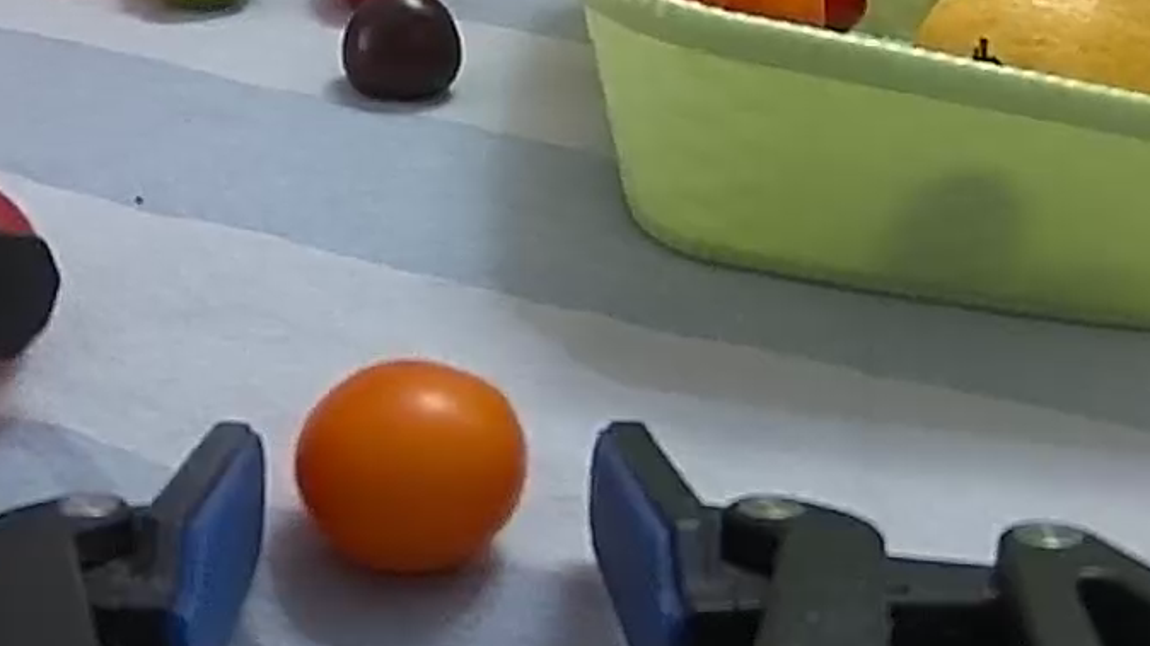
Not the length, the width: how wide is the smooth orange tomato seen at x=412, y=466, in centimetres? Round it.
Approx. 3 centimetres.
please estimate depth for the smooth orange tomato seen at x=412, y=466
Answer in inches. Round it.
Approx. 6 inches.
